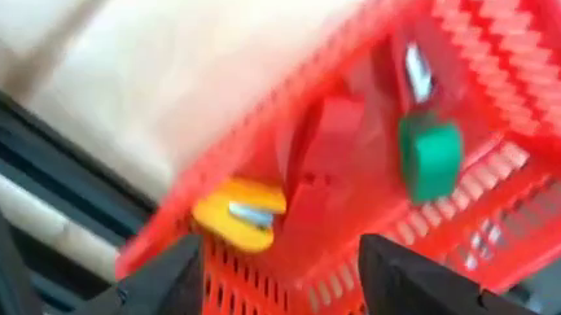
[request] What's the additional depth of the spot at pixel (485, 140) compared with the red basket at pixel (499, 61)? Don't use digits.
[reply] Four centimetres
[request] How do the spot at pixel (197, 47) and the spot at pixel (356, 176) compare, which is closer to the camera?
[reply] The spot at pixel (197, 47)
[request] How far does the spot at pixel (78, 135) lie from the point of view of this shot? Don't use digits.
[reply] Seventeen centimetres
